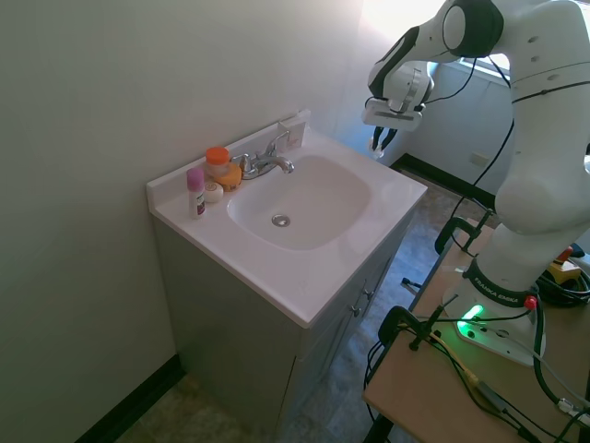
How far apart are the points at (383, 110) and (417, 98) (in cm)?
15.9
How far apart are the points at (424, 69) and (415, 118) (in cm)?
20.8
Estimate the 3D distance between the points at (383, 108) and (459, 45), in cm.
38.6
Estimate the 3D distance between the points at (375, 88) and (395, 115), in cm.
21.0
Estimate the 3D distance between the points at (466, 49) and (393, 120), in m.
0.406
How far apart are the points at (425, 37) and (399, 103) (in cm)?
31.0
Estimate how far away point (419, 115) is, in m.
1.185
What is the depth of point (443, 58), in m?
0.840
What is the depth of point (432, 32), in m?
0.807
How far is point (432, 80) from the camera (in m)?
1.008
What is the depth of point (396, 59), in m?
0.902
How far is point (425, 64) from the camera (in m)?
1.023
